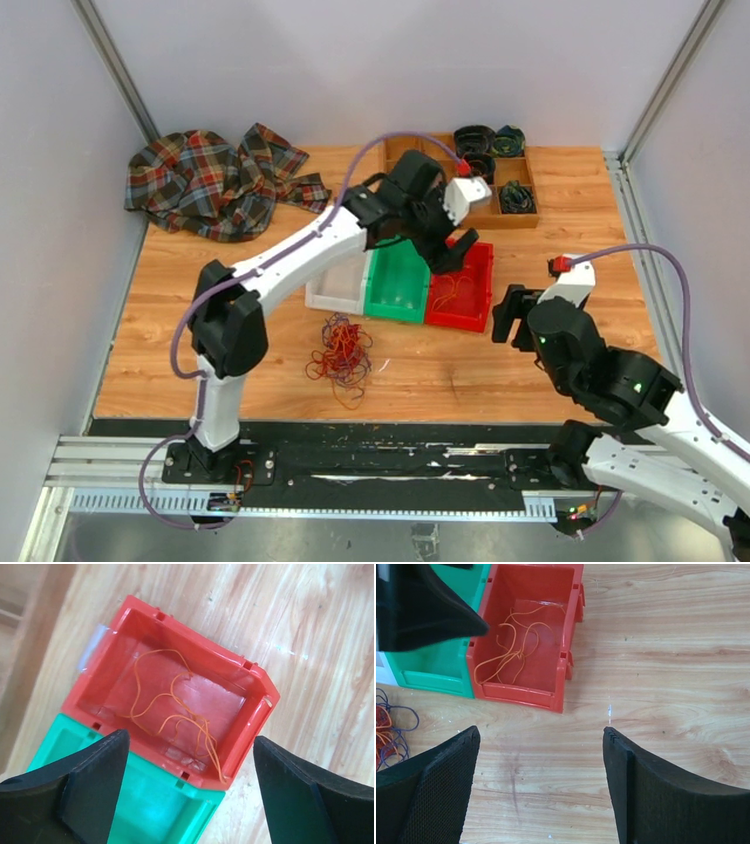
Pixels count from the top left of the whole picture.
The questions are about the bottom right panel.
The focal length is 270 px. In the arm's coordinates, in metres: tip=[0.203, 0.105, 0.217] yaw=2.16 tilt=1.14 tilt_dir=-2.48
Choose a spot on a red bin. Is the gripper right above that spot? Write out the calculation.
Red bin: at (565, 663)
Where the gripper would land: (576, 756)
Offset right in the picture ~ -0.003 m
Offset up in the picture ~ 0.096 m
Picture right, in the arm's axes = (cos(yaw), sin(yaw)) = (cos(2.16), sin(2.16)) = (-0.556, 0.831)
Picture up, in the arm's axes = (-sin(yaw), cos(yaw)) = (-0.831, -0.556)
Move = offset right * picture right + offset up * picture up = -0.003 * (-0.556, 0.831) + 0.096 * (-0.831, -0.556) = (-0.078, -0.056) m
New position = tip + move = (0.203, 0.105) + (-0.078, -0.056) = (0.125, 0.049) m
Length of the move = sqrt((-0.078)**2 + (-0.056)**2) = 0.096 m
Lined up (within 0.02 m)? 0.096 >= 0.02, so no
